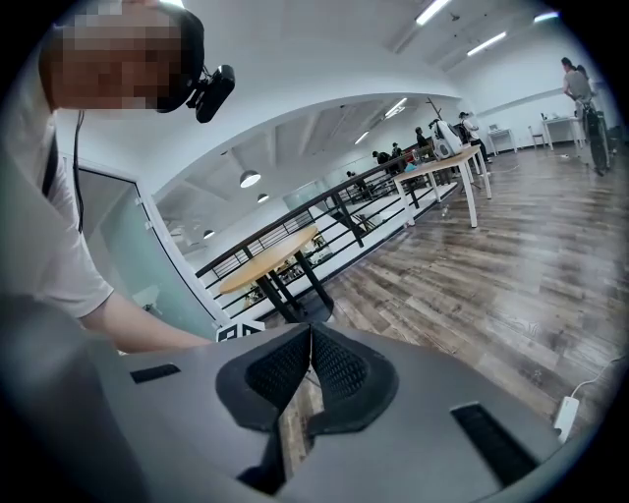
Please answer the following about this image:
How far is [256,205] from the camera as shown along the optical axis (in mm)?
6410

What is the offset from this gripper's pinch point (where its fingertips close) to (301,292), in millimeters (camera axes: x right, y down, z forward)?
(-147, 521, 1756)

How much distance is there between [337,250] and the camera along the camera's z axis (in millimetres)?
2209

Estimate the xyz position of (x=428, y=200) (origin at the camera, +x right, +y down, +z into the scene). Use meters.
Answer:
(2.189, -0.886, 2.333)

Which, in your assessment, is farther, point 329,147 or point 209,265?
point 329,147

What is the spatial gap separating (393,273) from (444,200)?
2.123 metres

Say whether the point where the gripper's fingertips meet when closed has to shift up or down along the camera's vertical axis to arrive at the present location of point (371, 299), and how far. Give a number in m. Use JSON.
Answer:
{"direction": "down", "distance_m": 0.398}

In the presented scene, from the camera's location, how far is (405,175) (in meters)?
1.684

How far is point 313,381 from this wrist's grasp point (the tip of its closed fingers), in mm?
1075

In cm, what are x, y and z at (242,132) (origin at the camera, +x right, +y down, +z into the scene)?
(-87.8, -143.2, 146.5)

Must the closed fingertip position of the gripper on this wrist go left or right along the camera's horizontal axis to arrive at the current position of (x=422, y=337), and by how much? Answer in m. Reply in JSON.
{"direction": "right", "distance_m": 0.650}

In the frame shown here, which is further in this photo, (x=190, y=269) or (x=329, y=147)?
(x=329, y=147)

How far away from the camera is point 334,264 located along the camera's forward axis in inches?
80.16

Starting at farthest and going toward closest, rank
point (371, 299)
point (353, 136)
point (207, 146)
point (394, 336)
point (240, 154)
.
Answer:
point (353, 136) > point (240, 154) > point (207, 146) > point (371, 299) > point (394, 336)

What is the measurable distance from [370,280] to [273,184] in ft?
20.640

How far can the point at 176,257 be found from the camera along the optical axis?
53.43 inches

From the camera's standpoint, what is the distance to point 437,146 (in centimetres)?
118.9

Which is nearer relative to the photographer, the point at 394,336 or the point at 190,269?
the point at 394,336

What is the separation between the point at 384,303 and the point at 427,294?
0.334 meters

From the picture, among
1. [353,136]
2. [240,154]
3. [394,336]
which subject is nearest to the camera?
[394,336]

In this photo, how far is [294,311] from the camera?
162.6 centimetres

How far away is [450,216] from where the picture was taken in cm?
160.0

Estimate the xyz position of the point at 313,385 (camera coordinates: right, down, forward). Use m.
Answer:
(-0.001, 0.909, 0.772)

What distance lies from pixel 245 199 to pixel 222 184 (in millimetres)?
1270

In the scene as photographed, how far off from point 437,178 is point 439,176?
0.283ft

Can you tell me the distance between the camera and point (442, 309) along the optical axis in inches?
29.29

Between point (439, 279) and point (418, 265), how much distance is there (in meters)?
0.294
